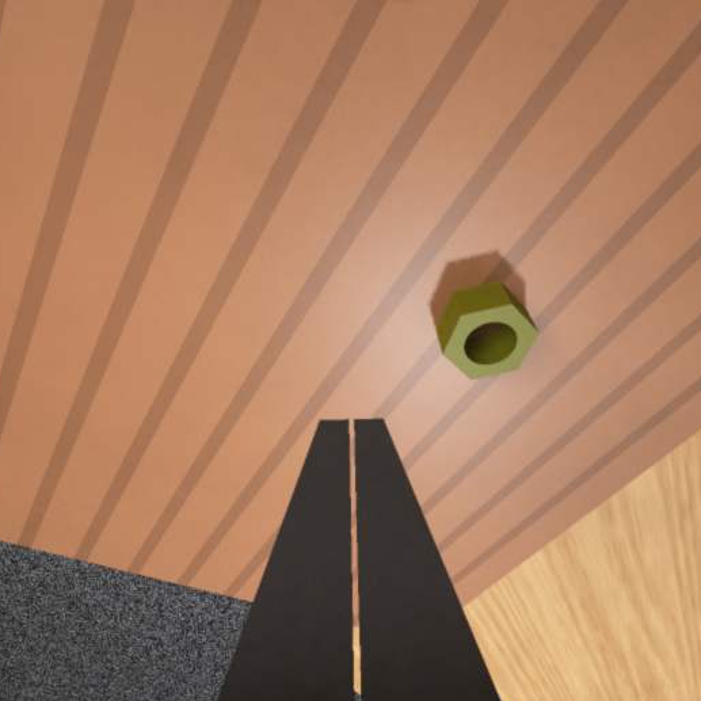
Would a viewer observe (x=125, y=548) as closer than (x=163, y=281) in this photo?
No

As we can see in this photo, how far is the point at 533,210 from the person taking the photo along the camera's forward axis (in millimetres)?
195

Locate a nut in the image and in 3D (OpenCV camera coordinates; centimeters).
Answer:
(491, 347), at (5.7, -0.1, 22.2)

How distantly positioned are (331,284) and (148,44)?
95mm

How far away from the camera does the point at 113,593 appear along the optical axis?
1.706 meters

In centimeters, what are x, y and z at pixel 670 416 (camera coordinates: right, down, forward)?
(15.3, 3.2, 26.1)

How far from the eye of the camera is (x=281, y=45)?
161mm

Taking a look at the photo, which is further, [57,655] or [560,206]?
[57,655]

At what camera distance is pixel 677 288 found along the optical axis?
0.217 metres

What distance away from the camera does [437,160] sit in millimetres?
183

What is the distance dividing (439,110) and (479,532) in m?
0.231

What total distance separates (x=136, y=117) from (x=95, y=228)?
0.140 ft

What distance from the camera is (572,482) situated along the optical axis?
288 mm

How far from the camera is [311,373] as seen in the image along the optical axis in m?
0.236

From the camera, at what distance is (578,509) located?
302 mm

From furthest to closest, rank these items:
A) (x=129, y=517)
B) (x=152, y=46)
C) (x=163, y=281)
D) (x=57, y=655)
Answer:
(x=57, y=655) → (x=129, y=517) → (x=163, y=281) → (x=152, y=46)

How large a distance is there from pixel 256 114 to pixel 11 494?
0.226 metres

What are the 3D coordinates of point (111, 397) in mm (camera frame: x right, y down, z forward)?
(-103, 21, 240)
